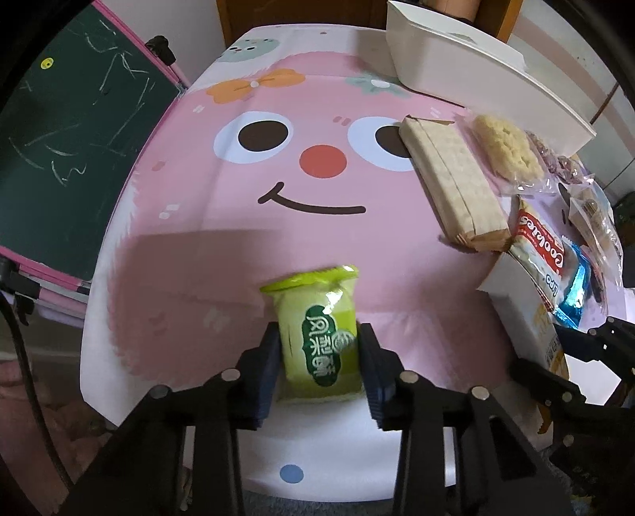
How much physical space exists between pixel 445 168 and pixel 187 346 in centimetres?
20.6

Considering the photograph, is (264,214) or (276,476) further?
(264,214)

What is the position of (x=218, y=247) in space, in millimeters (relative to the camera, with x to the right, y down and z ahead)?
(-60, -13, 142)

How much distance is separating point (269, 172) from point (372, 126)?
0.10 m

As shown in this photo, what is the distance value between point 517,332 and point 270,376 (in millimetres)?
136

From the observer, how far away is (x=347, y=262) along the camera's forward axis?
139mm

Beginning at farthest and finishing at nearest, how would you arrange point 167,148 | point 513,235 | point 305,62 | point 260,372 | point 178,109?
point 305,62, point 178,109, point 167,148, point 513,235, point 260,372

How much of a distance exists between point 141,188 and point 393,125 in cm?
22.4

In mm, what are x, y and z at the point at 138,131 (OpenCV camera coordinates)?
(-349, -271, 328)

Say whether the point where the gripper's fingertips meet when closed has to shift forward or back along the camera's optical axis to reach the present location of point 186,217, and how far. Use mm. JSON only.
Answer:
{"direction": "forward", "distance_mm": 19}

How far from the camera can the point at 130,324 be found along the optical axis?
12.4cm

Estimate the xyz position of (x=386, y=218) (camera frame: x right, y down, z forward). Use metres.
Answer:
(0.045, -0.033, 0.149)

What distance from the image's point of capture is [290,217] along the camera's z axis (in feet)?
0.49

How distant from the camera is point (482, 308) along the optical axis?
0.426ft

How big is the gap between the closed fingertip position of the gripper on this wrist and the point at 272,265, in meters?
0.04

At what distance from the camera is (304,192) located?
15.5 centimetres

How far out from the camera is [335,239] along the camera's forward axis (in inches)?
5.67

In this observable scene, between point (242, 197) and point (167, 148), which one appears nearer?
point (242, 197)

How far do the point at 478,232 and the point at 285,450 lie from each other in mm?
175

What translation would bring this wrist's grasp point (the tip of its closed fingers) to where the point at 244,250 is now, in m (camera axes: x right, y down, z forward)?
(-0.043, -0.046, 0.011)

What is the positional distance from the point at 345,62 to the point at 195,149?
0.719ft

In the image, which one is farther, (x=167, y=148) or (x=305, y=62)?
(x=305, y=62)

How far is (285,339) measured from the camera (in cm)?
10.8

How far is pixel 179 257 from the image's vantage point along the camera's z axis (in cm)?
14.0

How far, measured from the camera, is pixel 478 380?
4.53 inches

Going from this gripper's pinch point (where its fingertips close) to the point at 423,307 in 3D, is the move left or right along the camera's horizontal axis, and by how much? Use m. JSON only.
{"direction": "right", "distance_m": 0.062}

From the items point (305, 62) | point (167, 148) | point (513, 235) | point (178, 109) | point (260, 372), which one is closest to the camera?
point (260, 372)
